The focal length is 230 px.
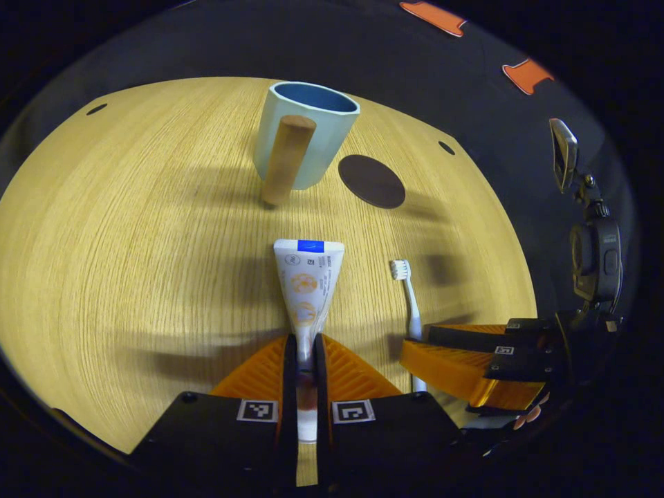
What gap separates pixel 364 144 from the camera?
0.306 metres

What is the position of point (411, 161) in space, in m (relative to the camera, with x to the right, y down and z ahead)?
(0.137, -0.167, 0.332)

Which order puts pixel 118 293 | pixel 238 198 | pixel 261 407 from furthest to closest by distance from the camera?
pixel 238 198 > pixel 118 293 > pixel 261 407

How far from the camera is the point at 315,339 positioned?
0.431 feet

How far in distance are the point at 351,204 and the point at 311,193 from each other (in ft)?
0.146

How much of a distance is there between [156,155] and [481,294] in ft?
1.532

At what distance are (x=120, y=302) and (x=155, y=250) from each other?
0.061 meters

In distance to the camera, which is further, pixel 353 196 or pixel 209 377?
pixel 353 196

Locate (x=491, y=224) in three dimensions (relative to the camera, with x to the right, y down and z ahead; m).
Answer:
(0.323, -0.057, 0.359)

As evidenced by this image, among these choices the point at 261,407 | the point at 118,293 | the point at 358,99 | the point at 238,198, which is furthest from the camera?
the point at 358,99

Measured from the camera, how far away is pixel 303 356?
11.9cm

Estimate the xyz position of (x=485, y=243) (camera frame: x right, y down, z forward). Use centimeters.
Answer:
(26.7, -1.2, 31.6)

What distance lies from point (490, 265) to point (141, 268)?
1.462 feet

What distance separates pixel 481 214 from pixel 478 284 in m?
0.179

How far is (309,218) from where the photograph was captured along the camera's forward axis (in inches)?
8.13

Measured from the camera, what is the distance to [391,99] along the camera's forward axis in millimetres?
436

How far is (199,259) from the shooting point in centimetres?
15.2

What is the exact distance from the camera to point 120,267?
0.395ft

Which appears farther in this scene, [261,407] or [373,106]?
[373,106]

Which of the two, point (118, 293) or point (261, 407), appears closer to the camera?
point (261, 407)

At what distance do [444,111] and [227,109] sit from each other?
0.528 metres

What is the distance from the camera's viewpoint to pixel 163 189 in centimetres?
16.4

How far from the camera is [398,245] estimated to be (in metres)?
0.231
